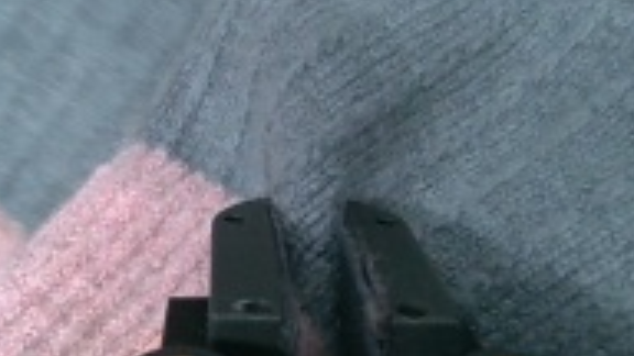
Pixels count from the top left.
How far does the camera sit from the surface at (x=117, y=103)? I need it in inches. ~5.9 in
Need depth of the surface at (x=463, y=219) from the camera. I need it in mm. ~109 mm
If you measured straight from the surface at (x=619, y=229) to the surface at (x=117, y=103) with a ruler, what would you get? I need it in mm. ~97 mm
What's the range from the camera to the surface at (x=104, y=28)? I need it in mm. ~156 mm
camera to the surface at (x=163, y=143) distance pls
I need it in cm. ~11.6 cm
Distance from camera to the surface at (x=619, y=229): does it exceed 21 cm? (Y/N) N
